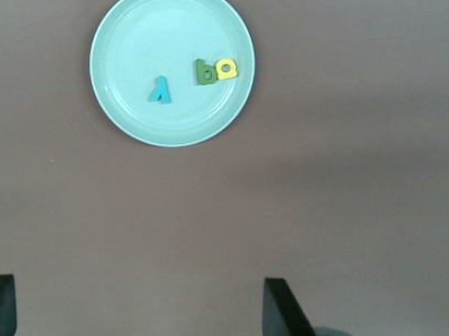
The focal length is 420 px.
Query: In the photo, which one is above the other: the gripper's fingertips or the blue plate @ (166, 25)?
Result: the blue plate @ (166, 25)
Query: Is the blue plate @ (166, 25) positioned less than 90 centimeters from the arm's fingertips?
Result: yes
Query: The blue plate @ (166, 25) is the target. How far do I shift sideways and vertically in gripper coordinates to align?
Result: right: 0.9 centimeters / up: 14.9 centimeters
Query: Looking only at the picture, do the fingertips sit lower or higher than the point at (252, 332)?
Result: higher
